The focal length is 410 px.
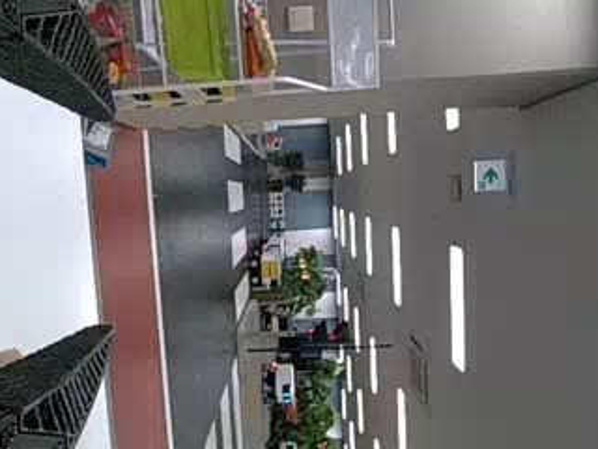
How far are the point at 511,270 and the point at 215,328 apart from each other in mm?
3459

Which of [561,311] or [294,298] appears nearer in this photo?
[561,311]

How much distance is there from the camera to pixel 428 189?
16.257ft

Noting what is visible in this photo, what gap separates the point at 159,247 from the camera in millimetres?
3198

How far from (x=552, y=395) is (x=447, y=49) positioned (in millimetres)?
2319

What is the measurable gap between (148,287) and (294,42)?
195.5cm

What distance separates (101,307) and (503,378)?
312.2cm

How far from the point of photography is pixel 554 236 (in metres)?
2.648

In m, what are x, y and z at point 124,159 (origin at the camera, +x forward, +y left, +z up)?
(2.591, 1.153, 0.425)

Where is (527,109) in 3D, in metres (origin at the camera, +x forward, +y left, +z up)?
(2.836, -1.555, 0.786)

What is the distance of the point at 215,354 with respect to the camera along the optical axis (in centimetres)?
504.0

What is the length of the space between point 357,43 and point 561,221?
1800 mm

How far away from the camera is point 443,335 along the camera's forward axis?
468.3 cm

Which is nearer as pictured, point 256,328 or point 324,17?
point 324,17

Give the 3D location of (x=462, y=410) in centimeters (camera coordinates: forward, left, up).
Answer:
(426.9, -167.9, -192.3)

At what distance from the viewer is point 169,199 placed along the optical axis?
349.7 centimetres

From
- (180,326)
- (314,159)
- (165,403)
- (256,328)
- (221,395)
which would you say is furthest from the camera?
(314,159)

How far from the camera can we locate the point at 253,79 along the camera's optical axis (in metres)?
1.389

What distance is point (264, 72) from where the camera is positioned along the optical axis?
1439mm

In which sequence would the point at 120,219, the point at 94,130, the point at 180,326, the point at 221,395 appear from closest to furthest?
the point at 94,130, the point at 120,219, the point at 180,326, the point at 221,395

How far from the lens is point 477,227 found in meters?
3.731

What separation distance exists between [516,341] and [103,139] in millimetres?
3163

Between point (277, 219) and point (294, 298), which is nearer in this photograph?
point (294, 298)
